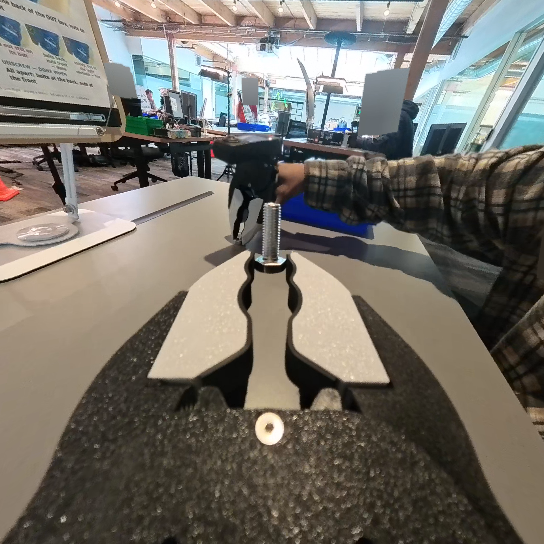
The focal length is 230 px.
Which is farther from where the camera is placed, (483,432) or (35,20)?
(35,20)

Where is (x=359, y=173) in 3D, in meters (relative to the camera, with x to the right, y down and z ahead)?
(0.145, -0.163, 0.379)

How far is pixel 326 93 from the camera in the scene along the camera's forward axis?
2413 millimetres

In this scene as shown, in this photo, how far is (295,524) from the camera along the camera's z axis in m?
0.038

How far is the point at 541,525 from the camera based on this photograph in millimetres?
148

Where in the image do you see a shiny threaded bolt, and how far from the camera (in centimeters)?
(271, 232), 12.4 centimeters

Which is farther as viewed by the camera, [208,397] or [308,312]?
[308,312]

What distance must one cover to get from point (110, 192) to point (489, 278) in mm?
4098

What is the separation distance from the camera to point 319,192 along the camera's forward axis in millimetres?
406

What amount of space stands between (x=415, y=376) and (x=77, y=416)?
88 millimetres

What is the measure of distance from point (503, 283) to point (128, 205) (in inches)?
28.61

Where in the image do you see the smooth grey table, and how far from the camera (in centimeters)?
[88,309], 25.6 centimeters

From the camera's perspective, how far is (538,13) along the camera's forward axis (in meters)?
2.825

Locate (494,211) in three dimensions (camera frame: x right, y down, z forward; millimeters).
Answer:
(302, -82, 310)

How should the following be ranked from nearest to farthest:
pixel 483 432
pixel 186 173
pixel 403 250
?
pixel 483 432
pixel 403 250
pixel 186 173

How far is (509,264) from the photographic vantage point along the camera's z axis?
1.078 feet

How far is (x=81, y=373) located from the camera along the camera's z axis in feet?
0.642

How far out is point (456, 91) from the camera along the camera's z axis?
469.2 cm

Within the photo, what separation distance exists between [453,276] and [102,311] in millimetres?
2465
